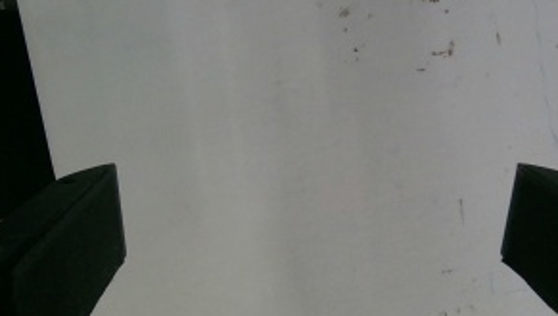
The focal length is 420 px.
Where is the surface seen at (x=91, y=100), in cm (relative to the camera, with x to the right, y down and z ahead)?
(-10.9, -3.3, 24.0)

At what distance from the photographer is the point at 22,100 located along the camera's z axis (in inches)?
14.19

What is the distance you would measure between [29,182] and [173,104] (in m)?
0.20

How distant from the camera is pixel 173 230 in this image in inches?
9.80

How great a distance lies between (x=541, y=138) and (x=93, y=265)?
0.879ft

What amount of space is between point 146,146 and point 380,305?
173 millimetres

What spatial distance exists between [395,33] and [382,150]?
70mm

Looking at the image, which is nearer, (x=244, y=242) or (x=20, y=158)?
(x=244, y=242)

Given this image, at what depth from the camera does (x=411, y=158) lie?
0.25 m

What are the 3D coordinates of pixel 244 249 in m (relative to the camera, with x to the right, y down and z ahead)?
(-0.021, 0.056, 0.252)

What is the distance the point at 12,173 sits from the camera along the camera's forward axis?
35.0 centimetres

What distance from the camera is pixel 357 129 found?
0.821 feet

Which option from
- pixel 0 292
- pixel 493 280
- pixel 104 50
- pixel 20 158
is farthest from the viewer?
pixel 20 158

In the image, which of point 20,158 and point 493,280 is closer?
point 493,280

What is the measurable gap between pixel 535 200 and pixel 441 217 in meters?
0.18

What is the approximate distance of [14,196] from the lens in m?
0.35

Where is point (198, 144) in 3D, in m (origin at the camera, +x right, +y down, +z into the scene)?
(-0.048, -0.008, 0.245)

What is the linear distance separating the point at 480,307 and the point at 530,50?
163 millimetres

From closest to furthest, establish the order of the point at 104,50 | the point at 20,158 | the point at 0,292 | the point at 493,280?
the point at 0,292 < the point at 104,50 < the point at 493,280 < the point at 20,158

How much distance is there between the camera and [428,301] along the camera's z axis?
0.26m

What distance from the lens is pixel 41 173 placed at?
0.35m

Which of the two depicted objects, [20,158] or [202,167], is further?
[20,158]

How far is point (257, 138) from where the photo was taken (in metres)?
0.25
